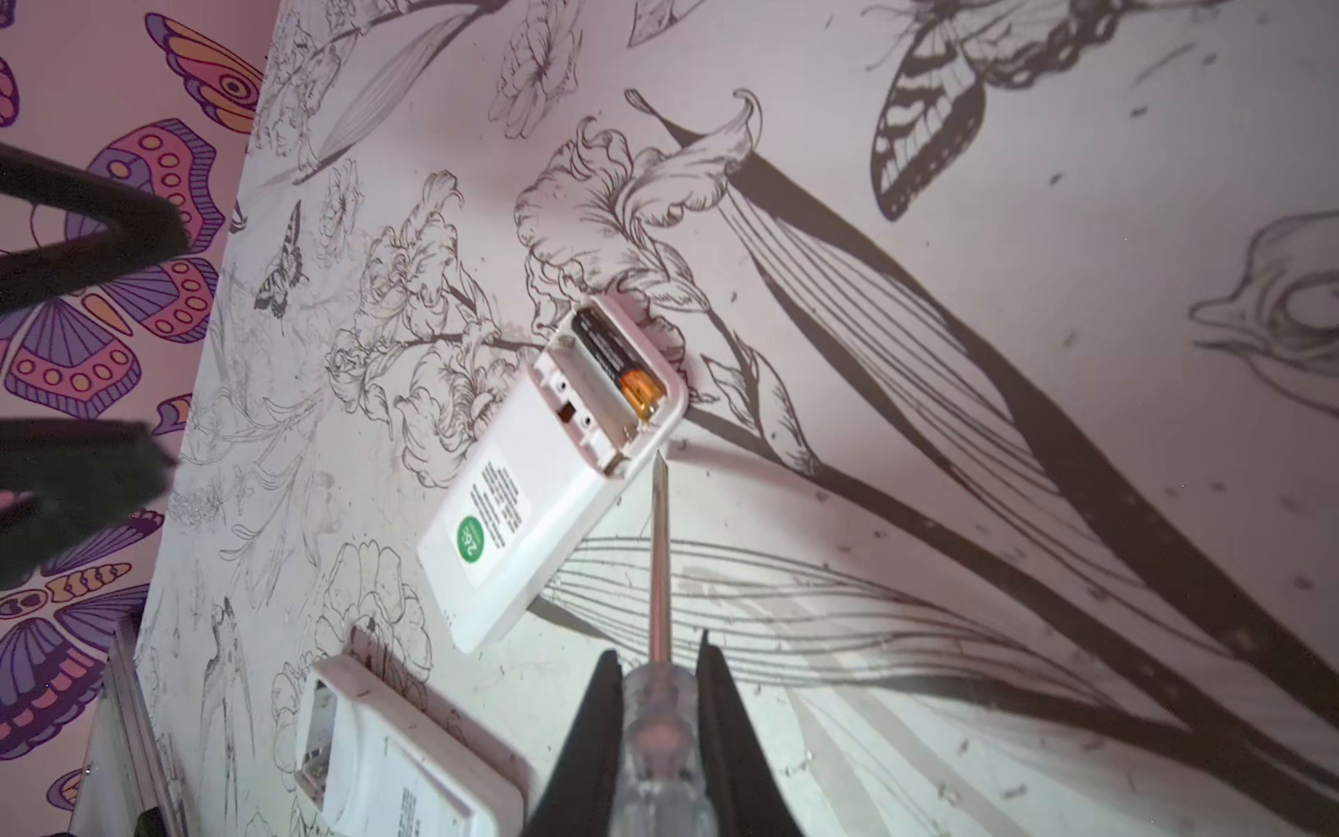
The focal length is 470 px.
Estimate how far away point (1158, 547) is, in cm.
9.1
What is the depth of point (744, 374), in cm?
14.0
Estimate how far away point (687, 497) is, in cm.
14.8
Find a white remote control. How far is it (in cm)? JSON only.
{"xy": [552, 479], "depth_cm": 15.5}
